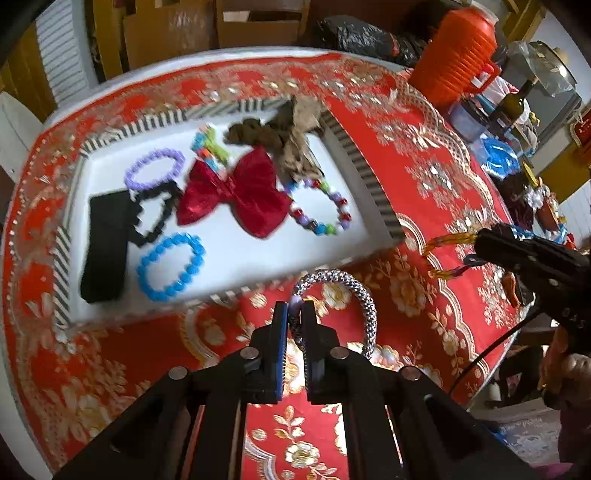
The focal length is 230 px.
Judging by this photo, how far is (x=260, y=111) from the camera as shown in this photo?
0.880 feet

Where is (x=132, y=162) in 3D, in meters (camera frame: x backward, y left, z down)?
(-0.219, 0.198, -0.097)

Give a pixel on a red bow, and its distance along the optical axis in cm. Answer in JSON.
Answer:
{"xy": [235, 196], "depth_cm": 20.6}

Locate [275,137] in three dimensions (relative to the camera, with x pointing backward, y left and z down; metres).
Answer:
(-0.246, 0.022, -0.117)

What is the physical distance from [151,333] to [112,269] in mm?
62

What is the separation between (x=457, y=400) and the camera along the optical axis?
0.559 feet

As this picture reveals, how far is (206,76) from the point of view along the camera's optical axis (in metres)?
0.331

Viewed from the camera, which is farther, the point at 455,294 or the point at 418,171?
the point at 418,171

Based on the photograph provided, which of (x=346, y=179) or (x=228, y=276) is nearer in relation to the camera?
(x=228, y=276)

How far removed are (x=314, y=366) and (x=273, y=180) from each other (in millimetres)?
174

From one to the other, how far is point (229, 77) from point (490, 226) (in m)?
0.542

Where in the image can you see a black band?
(107, 244)

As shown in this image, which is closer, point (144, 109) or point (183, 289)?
point (183, 289)

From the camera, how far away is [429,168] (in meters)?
0.324

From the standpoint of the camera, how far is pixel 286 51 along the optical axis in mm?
440

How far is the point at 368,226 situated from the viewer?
9.37 inches

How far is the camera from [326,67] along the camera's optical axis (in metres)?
0.425

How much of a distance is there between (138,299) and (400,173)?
35.0cm

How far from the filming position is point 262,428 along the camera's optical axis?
140 mm

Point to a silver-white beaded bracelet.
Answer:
[358, 292]
